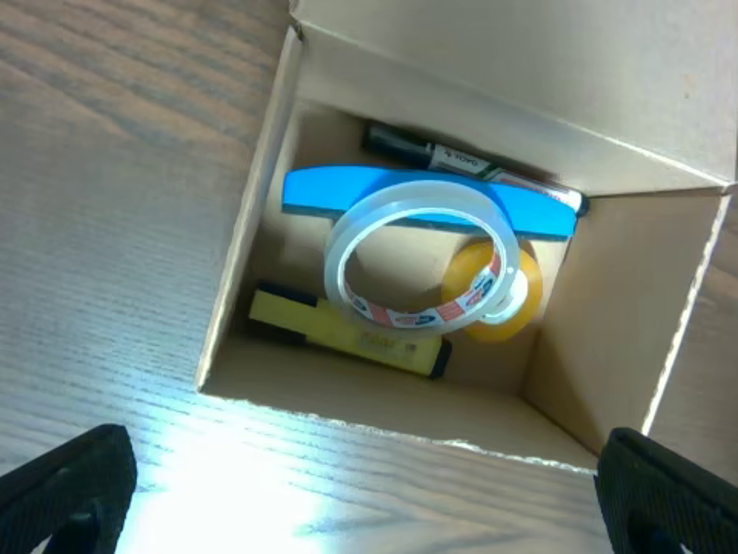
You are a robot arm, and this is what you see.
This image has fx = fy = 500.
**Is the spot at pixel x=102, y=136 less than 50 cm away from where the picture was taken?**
yes

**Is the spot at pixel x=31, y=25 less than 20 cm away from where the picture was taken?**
no

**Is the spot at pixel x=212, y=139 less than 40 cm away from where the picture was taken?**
yes

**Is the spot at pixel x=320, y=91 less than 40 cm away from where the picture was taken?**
yes

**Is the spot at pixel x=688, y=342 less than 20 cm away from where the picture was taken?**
no

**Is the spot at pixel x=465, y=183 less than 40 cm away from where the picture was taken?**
yes

